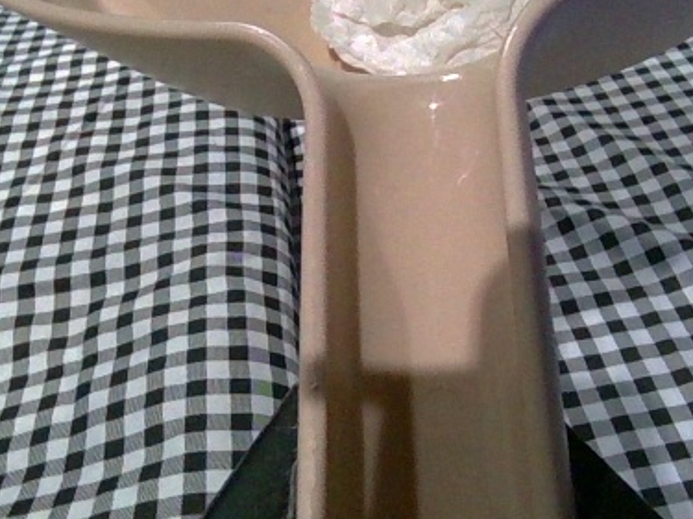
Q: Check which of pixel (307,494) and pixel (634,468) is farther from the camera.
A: pixel (634,468)
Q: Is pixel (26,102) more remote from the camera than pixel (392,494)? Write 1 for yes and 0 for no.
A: 1
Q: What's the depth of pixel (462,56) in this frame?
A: ~153 millimetres
